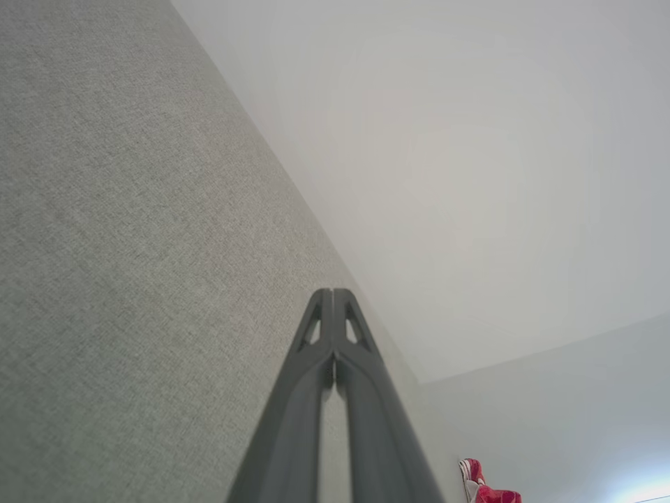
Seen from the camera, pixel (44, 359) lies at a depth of 0.14 metres.
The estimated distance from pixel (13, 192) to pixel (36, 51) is 0.10 metres.
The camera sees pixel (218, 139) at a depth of 0.32 metres.
